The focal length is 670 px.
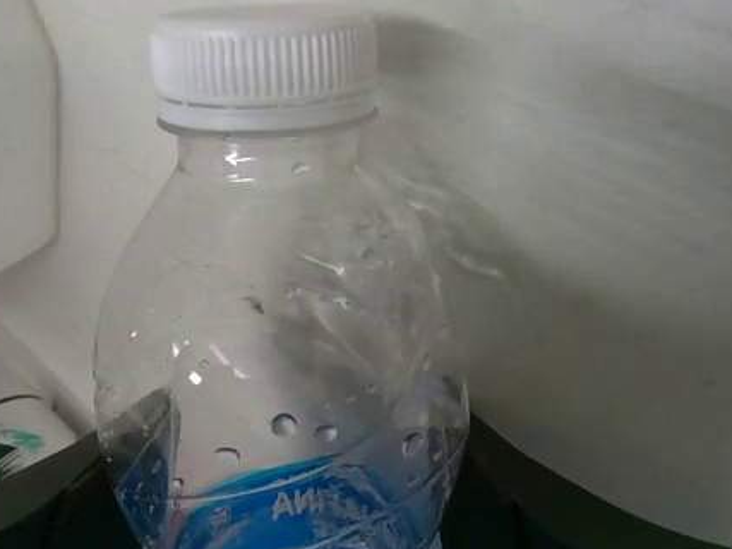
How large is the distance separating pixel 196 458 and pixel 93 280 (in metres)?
0.142

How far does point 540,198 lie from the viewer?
0.115 meters

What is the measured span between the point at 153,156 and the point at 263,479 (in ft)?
0.353

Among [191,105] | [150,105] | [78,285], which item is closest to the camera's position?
[191,105]

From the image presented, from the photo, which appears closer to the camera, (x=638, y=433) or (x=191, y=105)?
(x=191, y=105)

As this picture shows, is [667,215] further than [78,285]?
No

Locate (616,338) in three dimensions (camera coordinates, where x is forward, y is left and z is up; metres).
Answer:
(0.117, -0.043, -0.011)

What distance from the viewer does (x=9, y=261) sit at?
0.670ft

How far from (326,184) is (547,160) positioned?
0.038 metres

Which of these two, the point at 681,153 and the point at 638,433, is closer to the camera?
the point at 681,153

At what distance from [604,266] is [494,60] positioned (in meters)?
0.038

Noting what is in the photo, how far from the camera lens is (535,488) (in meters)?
0.090

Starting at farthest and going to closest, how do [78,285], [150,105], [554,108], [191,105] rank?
[78,285]
[150,105]
[554,108]
[191,105]

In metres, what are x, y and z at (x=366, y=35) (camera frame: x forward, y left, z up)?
(0.092, 0.000, 0.032)

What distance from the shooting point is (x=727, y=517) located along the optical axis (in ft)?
0.383

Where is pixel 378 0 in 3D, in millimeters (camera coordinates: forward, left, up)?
(119, -2, 47)

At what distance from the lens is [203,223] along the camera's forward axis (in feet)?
0.310

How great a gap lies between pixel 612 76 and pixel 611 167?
1.3 centimetres

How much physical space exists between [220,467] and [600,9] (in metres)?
0.083

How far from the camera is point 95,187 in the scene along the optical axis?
19.2 centimetres

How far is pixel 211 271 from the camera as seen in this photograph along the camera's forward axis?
0.302 feet

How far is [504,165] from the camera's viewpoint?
0.383ft

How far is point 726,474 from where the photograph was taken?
11.4 cm
